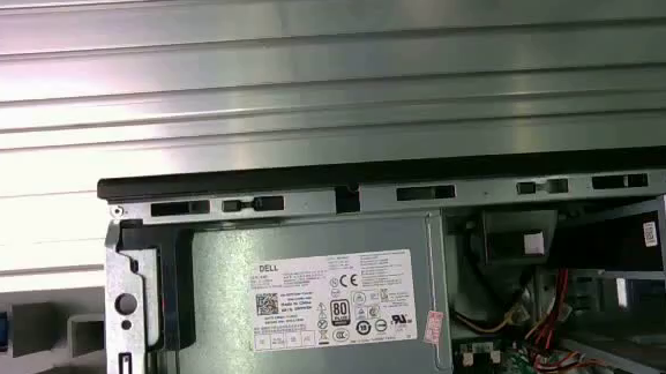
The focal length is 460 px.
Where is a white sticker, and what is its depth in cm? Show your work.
Position in the image: (333, 300)
Edge pixels: (250, 308), (413, 293)
Size in pixels = √((413 − 250)² + (308 − 293)²) = 164 px
Actual size ≈ 7.7 cm
Depth = focal length × actual size ÷ size in pixels = 460 × 7.7 ÷ 164 = 21.6 cm
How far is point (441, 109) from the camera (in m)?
0.384
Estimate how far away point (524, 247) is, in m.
0.223
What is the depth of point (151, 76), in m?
0.380
